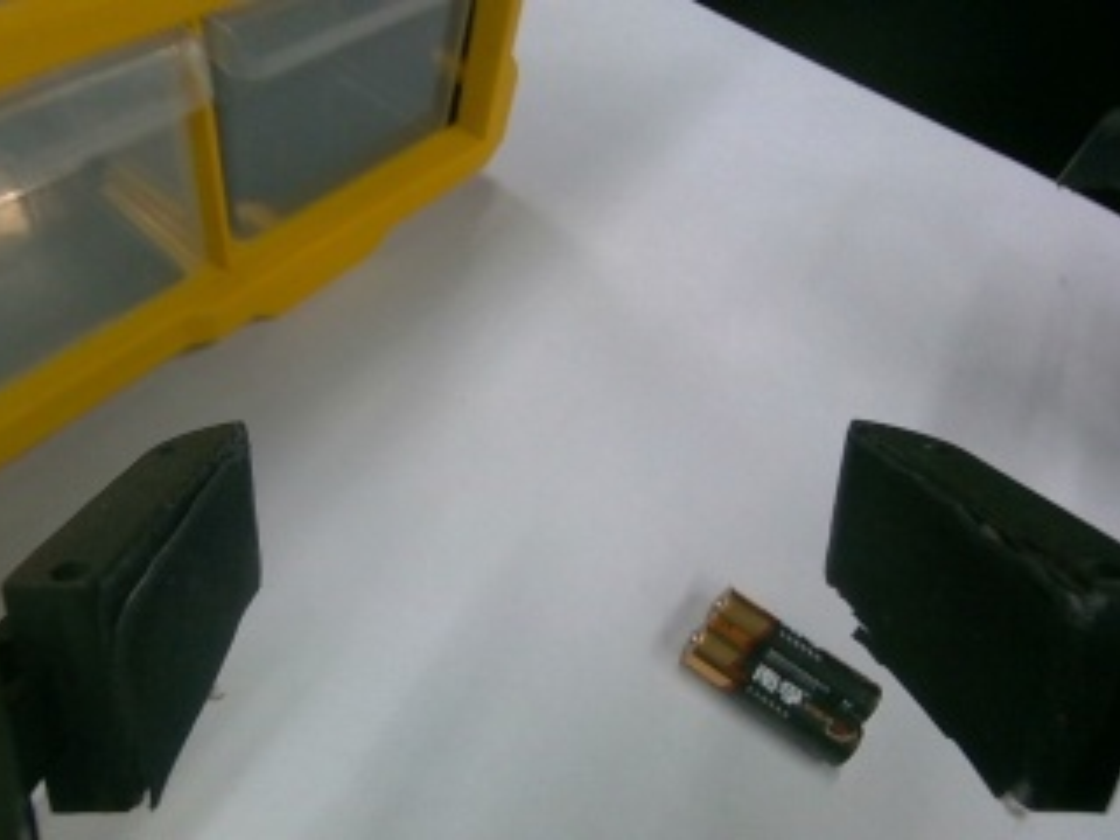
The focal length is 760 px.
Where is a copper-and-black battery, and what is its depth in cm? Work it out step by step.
Pixel: (750, 656)
Opposite edges: (760, 713), (809, 640)
Size in the image = √((809 − 760)² + (713 − 640)²) = 88 px
Real size ≈ 2.6 cm
Depth = focal length × real size ÷ size in the image = 760 × 2.6 ÷ 88 = 22.5 cm
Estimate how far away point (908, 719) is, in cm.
22.1
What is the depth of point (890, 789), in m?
0.209
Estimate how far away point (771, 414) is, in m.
0.279
